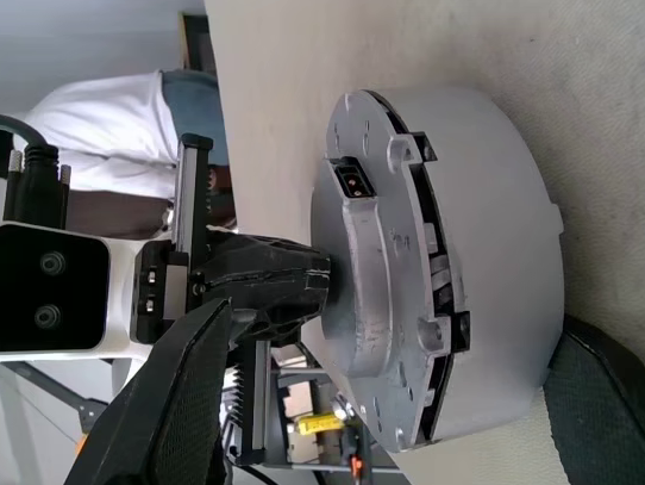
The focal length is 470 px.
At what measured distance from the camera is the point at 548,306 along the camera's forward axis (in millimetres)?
83

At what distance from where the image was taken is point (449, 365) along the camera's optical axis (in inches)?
3.28

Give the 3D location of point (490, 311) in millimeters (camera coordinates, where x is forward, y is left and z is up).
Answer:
(82, -29, -12)

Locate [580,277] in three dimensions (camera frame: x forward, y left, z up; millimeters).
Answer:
(95, -52, -7)

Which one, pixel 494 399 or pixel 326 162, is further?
pixel 326 162

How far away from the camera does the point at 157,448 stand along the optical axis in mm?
60

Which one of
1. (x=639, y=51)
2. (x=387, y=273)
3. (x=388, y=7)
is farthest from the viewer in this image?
(x=388, y=7)

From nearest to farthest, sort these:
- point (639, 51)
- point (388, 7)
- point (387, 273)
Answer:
1. point (639, 51)
2. point (387, 273)
3. point (388, 7)

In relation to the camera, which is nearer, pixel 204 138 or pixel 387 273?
pixel 387 273

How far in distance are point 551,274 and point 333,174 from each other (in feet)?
0.16

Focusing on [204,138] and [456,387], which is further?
[204,138]

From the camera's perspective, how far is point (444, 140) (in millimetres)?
89

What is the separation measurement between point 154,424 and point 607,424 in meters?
0.07

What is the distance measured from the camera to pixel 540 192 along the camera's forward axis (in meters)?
0.09

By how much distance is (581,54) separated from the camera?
0.09 m

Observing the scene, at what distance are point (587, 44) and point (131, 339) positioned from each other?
150mm

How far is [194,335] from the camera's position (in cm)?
8.0

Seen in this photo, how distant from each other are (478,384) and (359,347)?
27mm

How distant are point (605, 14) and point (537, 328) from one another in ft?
0.18

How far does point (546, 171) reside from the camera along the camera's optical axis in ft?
0.32

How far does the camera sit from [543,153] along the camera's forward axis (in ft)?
0.32

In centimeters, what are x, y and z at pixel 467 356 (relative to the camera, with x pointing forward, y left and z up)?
(8.3, -2.5, -2.0)
